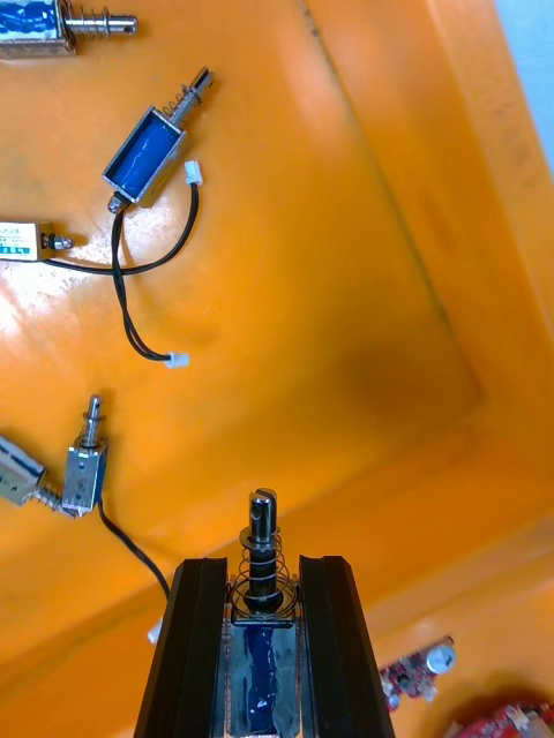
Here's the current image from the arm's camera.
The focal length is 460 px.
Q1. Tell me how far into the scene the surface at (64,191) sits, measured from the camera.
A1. About 0.170 meters from the camera.

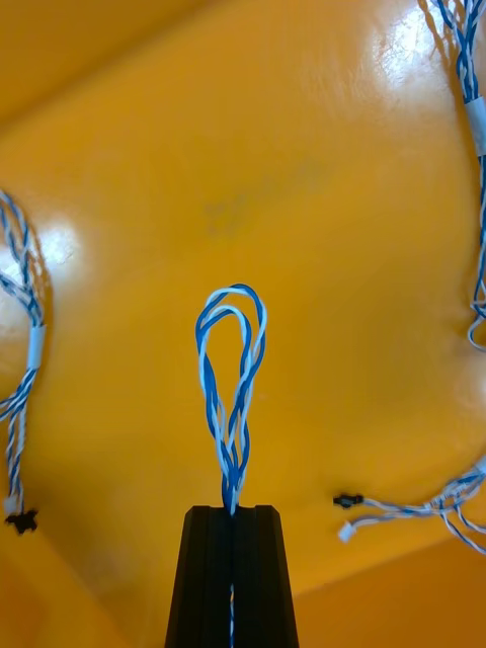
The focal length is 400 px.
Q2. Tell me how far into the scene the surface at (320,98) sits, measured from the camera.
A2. About 0.143 meters from the camera.

